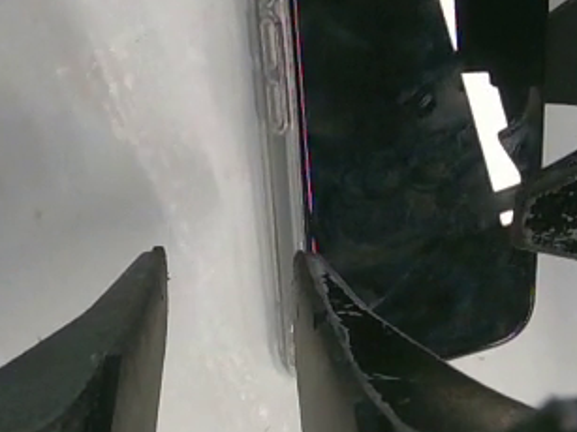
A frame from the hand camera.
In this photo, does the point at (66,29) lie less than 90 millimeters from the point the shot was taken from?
No.

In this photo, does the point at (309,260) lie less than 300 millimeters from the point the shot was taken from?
Yes.

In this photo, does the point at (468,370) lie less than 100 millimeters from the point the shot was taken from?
No.

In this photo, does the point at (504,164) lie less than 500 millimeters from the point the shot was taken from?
Yes.

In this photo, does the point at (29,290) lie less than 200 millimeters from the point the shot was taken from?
Yes.

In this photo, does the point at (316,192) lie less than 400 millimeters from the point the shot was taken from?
Yes.

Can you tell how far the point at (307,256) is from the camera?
About 146 millimeters.

